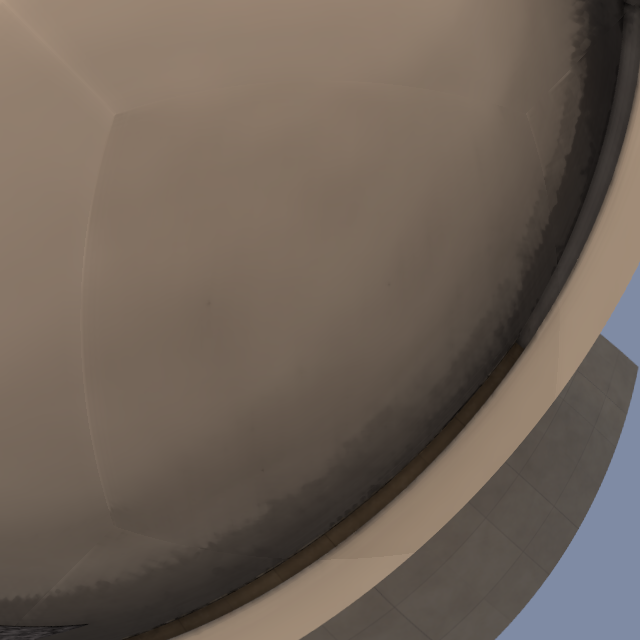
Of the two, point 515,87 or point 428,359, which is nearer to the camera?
point 515,87

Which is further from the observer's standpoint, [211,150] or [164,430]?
[164,430]

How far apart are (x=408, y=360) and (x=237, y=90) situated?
0.406m

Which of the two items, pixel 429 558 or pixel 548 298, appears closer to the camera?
pixel 429 558

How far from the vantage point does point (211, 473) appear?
263mm

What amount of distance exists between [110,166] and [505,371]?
298.6 centimetres

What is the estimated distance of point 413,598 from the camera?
1354 mm

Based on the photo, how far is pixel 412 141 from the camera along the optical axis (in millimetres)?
176

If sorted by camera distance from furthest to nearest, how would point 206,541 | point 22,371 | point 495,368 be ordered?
point 495,368
point 206,541
point 22,371

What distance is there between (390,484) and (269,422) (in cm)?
206.4

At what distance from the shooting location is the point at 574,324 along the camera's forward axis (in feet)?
0.084

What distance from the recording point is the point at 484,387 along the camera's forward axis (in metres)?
2.351

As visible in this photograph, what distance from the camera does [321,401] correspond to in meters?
0.319

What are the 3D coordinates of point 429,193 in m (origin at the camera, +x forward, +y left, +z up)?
(0.223, -0.089, 0.103)

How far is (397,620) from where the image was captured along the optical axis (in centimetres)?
125.7

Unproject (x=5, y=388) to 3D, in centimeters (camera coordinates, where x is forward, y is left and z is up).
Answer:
(9.0, 15.5, -3.4)

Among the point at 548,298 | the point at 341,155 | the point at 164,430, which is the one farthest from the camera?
the point at 548,298

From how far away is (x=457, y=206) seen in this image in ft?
0.873

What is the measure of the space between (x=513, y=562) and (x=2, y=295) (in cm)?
264.2

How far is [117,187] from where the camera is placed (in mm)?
91

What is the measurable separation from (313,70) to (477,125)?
7.30 inches

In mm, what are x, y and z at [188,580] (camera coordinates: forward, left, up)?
(534, 341, -675)

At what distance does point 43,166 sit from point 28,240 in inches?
1.14
